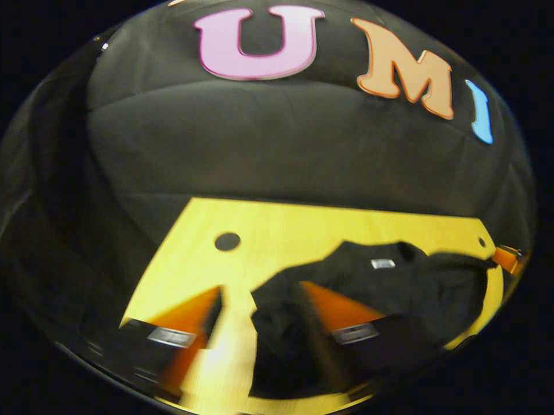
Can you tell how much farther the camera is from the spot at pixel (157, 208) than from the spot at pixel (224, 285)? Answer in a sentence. Seen from the camera, the spot at pixel (157, 208) lies further off than the spot at pixel (224, 285) by about 9.3 inches.
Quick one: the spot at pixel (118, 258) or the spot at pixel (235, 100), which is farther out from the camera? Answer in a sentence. Checking the spot at pixel (235, 100) against the spot at pixel (118, 258), the farther from the camera turns out to be the spot at pixel (118, 258).
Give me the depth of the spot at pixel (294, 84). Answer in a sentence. From the lens, the spot at pixel (294, 84) is about 12.0 inches away.
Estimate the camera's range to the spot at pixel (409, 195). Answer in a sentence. From where the picture was taken, the spot at pixel (409, 195) is about 18.4 inches away.
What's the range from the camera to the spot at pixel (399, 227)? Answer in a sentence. The spot at pixel (399, 227) is at a depth of 15.7 inches.
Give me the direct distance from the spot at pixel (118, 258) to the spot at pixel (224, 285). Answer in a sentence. The 3D distance between the spot at pixel (118, 258) and the spot at pixel (224, 285) comes to 21.1 inches.
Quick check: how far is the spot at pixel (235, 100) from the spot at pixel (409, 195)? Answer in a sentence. A string stretched from the spot at pixel (235, 100) to the spot at pixel (409, 195) would measure 22.5 inches.
